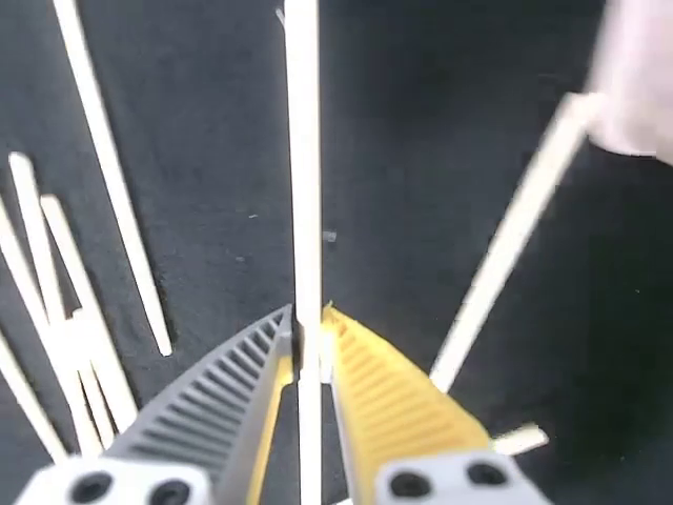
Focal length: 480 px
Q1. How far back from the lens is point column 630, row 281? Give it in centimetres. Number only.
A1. 19.7

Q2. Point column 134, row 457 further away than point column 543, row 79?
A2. no

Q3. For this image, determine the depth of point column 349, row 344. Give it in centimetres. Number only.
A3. 11.8

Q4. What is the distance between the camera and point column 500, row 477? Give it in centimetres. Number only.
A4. 7.5

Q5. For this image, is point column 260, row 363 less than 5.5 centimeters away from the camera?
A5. no

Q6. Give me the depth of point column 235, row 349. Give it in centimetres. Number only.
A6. 11.0

